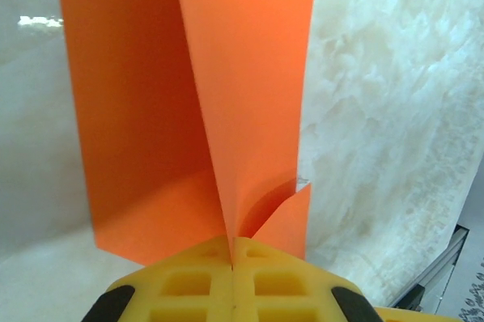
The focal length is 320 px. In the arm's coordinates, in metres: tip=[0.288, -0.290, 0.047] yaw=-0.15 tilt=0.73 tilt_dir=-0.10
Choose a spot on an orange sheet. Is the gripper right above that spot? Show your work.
Orange sheet: at (157, 198)
Going straight down, the gripper lands at: (178, 206)
Offset right in the picture ≈ -0.007 m
Offset up in the picture ≈ 0.006 m
Picture right, in the arm's axes = (cos(yaw), sin(yaw)) = (cos(-0.15), sin(-0.15)) = (0.989, -0.149)
Picture up, in the arm's axes = (-sin(yaw), cos(yaw)) = (0.149, 0.989)
Move = offset right * picture right + offset up * picture up = -0.007 * (0.989, -0.149) + 0.006 * (0.149, 0.989) = (-0.006, 0.007) m
New position = tip + move = (0.288, -0.290) + (-0.006, 0.007) = (0.282, -0.283) m
Length of the move = sqrt((-0.006)^2 + 0.007^2) = 0.009 m
Lined up (within 0.02 m)? 0.009 < 0.02, so yes
